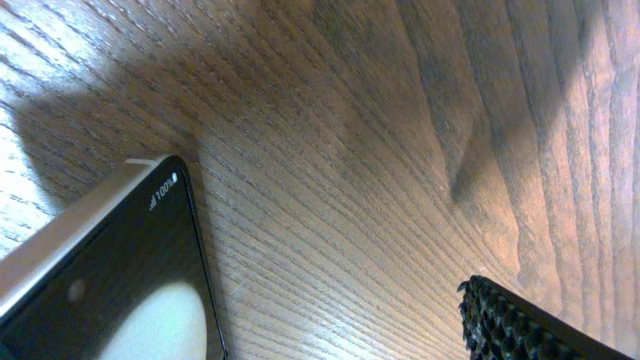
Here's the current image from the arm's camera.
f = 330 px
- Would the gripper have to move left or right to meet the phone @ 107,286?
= left
